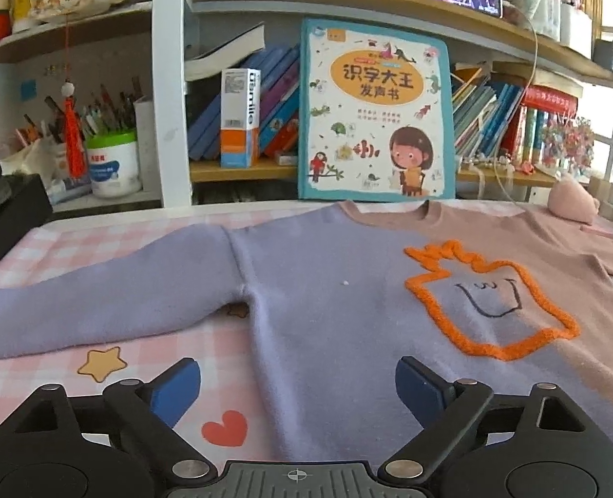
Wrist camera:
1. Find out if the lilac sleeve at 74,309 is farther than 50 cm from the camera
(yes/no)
no
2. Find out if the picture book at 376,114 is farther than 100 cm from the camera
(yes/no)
no
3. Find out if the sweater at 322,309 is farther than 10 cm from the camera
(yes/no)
yes
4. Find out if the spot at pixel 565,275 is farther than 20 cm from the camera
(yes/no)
yes
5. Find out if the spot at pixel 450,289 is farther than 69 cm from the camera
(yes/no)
no
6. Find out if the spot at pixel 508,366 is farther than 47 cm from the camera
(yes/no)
no
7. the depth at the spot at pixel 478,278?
30.5 cm
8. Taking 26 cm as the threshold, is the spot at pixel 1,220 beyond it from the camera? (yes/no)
yes
